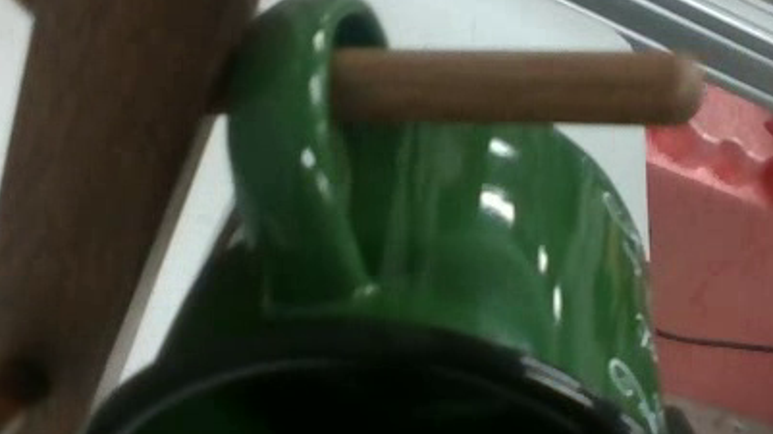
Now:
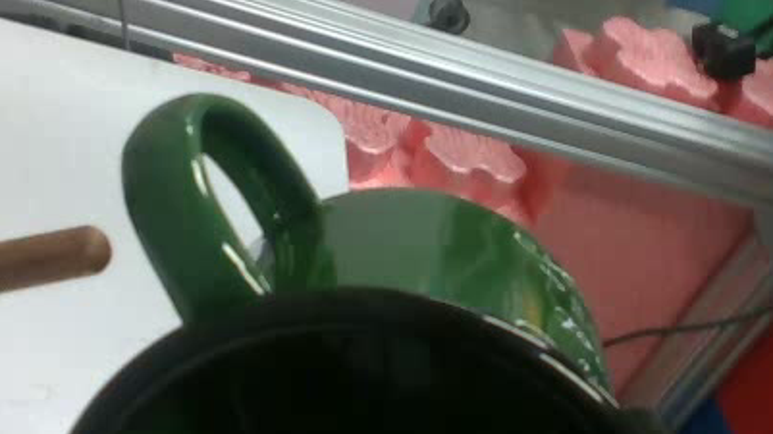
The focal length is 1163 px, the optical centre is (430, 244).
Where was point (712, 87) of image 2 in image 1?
out of view
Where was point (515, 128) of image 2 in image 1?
out of view
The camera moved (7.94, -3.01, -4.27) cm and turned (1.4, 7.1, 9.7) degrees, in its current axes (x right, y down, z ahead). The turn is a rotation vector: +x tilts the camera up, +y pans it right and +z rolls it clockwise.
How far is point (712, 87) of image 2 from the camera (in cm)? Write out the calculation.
Same point in image 1: out of view, so can't triangulate
Estimated depth ≈ 120.8 cm
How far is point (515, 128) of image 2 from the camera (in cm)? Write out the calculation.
Same point in image 1: out of view, so can't triangulate
Estimated depth ≈ 107.3 cm
